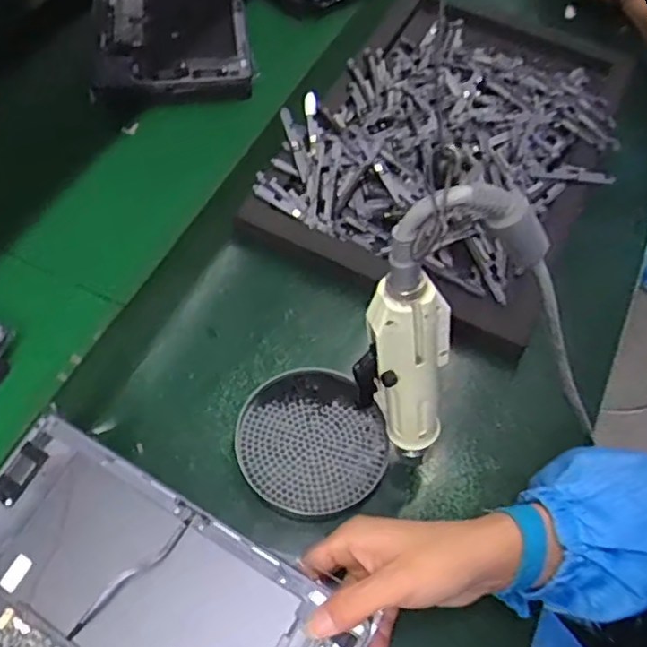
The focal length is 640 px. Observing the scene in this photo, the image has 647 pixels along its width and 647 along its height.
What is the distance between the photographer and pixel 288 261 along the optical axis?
1.848 feet

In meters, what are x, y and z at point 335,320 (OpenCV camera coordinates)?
(0.010, -0.002, 0.532)

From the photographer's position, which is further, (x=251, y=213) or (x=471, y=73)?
(x=471, y=73)

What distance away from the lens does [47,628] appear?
1.234 ft

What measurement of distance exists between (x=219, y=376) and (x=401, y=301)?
9.34 inches

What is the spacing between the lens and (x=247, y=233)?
0.571m

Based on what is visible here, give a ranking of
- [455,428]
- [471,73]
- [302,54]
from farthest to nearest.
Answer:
[302,54] > [471,73] > [455,428]

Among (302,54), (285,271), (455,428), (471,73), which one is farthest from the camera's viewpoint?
(302,54)

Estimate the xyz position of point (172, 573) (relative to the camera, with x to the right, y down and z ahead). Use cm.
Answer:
(-9.3, 15.3, 38.6)

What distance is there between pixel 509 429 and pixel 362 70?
39.5cm

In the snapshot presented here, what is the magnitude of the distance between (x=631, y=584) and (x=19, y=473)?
1.280 ft

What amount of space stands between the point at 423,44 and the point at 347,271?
1.028 feet

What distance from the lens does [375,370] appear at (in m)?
0.368

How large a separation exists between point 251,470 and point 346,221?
0.787 feet

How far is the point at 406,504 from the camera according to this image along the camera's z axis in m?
0.475

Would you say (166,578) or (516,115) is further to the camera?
(516,115)

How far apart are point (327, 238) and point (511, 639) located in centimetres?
34.0

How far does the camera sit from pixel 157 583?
384 mm

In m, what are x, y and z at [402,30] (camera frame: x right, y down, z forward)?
(0.089, -0.329, 0.727)

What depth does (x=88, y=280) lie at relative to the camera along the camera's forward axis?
1.942 ft

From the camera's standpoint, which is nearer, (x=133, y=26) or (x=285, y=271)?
(x=285, y=271)

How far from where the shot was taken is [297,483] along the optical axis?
0.470m

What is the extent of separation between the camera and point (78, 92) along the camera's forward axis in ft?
2.150
